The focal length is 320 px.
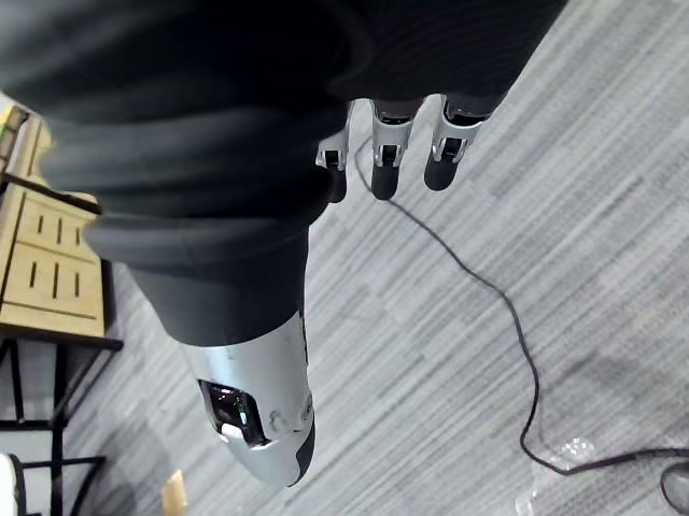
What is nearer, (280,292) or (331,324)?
(280,292)

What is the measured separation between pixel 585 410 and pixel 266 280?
2.140 ft

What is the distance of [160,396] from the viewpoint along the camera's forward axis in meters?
1.218

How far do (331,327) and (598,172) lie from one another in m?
0.656

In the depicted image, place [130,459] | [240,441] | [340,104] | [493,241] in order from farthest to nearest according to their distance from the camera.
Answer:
[130,459]
[493,241]
[240,441]
[340,104]

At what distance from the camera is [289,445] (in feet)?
0.399

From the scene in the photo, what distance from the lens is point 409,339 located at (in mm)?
719

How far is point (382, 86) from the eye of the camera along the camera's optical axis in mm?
62

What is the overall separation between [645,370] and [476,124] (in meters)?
0.598

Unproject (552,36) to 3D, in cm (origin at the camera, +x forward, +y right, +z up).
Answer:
(74.4, 50.4, 54.4)

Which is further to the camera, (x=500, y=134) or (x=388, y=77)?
(x=500, y=134)

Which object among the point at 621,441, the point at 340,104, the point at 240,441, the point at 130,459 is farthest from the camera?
the point at 130,459

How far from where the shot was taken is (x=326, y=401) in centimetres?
79.3

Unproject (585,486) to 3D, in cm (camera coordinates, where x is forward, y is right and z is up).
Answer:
(48.4, 37.8, -32.9)

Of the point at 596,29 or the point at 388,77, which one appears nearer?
the point at 388,77

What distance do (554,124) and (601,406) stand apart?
0.552 m

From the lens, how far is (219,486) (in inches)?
35.75

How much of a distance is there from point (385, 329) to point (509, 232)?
1.105ft

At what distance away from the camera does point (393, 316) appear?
0.759m

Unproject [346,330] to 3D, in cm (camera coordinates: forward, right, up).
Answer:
(82.5, 2.7, -15.5)

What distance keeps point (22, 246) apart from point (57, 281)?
0.256 m

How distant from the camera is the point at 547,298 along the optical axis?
0.592 meters

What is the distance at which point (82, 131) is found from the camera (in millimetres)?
44
